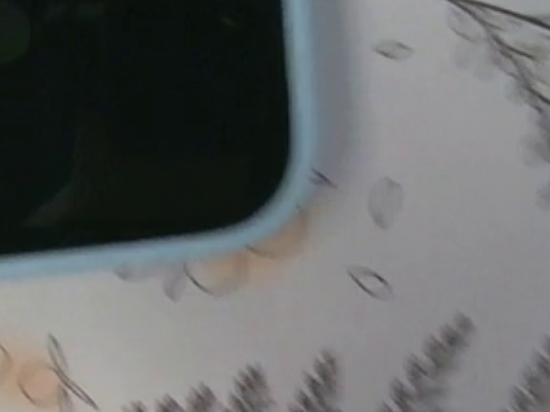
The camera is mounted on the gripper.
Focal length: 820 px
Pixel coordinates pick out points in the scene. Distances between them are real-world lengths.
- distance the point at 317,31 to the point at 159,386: 5.8 centimetres
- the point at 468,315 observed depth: 13.3 centimetres
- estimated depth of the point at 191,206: 11.5 centimetres
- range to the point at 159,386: 12.7 centimetres
